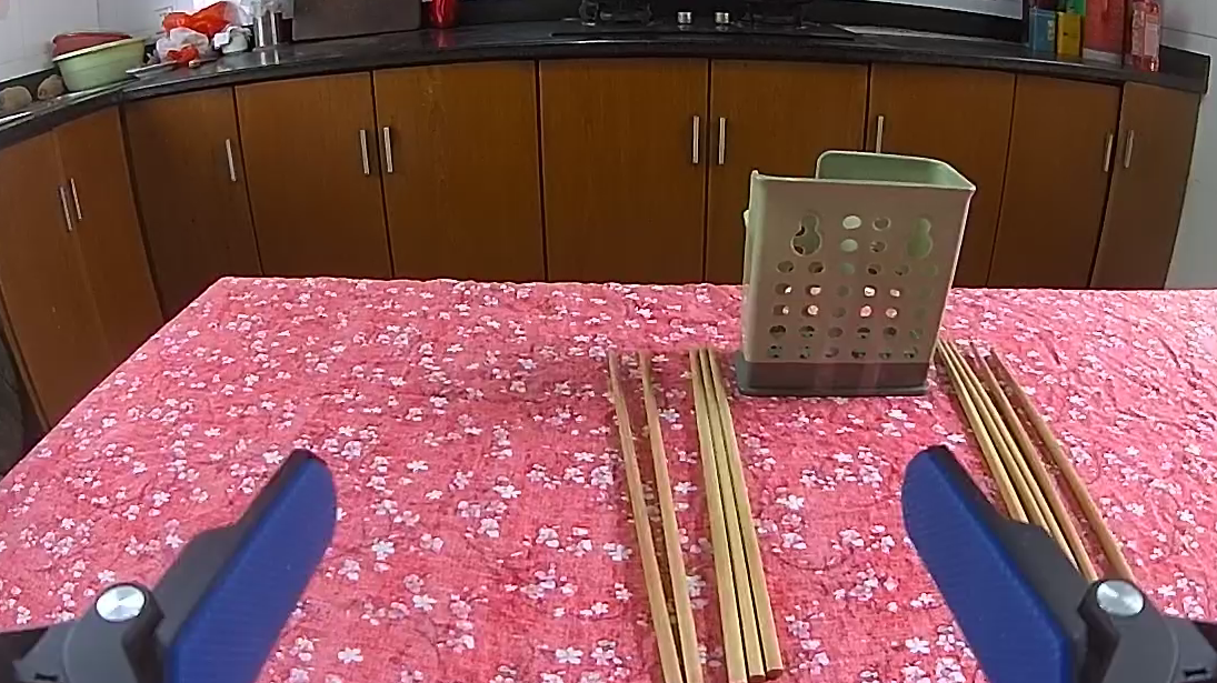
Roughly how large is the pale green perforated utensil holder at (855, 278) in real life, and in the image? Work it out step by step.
Real size ≈ 15.4 cm
Opposite edges: (847, 395), (863, 153)
Size in pixels = sqrt((863 - 847)^2 + (395 - 153)^2) = 243 px
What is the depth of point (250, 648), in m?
0.074
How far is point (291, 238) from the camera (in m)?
1.569
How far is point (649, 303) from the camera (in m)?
0.539
